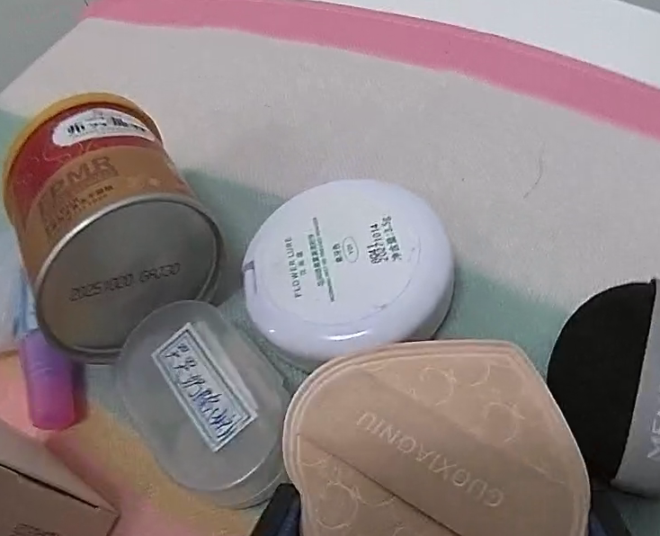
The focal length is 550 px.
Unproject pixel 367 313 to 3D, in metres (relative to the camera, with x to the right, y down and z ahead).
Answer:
(0.009, 0.011, 0.132)

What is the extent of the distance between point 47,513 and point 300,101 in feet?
0.54

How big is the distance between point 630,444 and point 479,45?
171mm

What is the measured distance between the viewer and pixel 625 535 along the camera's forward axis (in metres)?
0.08

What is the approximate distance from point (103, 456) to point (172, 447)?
31 mm

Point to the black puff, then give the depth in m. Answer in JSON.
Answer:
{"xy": [650, 393], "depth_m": 0.106}

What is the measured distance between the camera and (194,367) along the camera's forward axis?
0.442ft

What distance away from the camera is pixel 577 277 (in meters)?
0.14

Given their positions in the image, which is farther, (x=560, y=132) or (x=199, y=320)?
(x=560, y=132)

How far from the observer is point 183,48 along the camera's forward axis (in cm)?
25.7

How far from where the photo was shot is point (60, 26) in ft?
3.57

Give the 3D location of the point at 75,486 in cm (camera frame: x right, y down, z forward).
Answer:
(-6.8, 5.2, 12.4)

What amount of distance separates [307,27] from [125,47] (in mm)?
107

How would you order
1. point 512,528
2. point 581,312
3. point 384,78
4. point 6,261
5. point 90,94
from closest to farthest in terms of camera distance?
point 512,528, point 581,312, point 90,94, point 6,261, point 384,78

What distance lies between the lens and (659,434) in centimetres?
10.1

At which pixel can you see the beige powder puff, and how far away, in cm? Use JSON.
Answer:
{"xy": [439, 478], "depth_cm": 10.3}

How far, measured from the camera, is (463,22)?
0.22m

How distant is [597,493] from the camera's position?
0.10m

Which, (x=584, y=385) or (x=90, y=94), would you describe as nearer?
(x=584, y=385)
